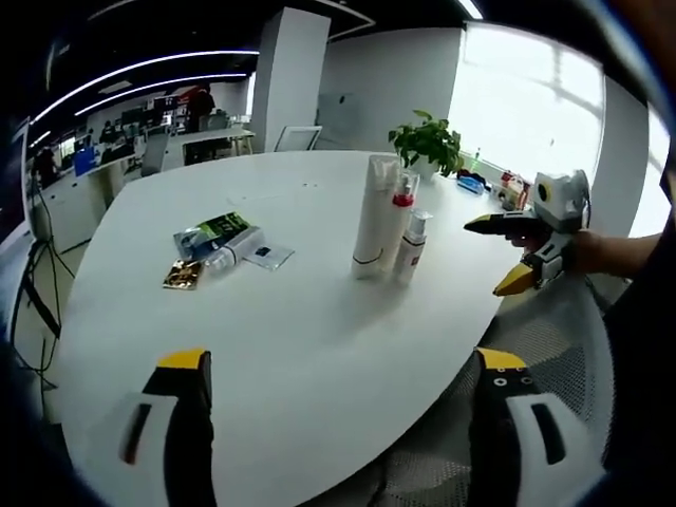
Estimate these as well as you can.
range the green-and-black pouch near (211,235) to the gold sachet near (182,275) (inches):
4.6
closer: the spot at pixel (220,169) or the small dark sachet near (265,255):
small dark sachet near (265,255)
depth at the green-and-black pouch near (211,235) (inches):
15.1
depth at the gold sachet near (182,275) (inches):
11.4
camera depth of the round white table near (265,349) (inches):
8.9
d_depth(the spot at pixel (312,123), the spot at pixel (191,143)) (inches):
41.0
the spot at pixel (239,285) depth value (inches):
11.8
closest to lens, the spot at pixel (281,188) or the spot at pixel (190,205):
spot at pixel (190,205)
